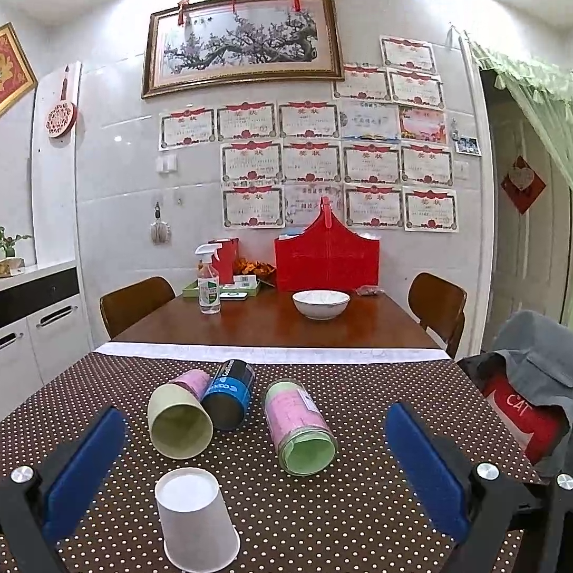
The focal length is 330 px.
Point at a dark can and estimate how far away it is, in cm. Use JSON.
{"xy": [225, 400], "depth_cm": 43.1}
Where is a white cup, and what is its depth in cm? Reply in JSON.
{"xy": [201, 538], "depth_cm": 21.2}
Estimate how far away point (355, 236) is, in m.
1.184
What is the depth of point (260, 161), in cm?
134.2
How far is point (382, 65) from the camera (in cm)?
110.6
